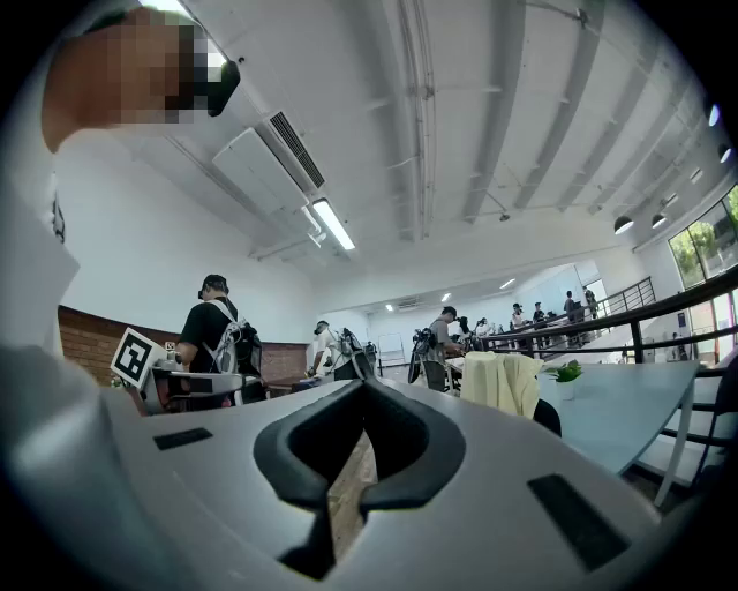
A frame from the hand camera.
1. I want to know how far the surface at (264, 357) is from the camera.
about 263 cm
2. I want to know how far the surface at (453, 382) is from the camera.
about 301 cm
3. I want to know how far the garment at (503, 380) is from the camera.
about 44 cm
4. I want to know how far the surface at (301, 271) is from the camera.
about 407 cm
5. I want to know how far the surface at (280, 282) is from the camera.
about 335 cm
6. I want to know how far the surface at (397, 226) is from the camera.
about 361 cm
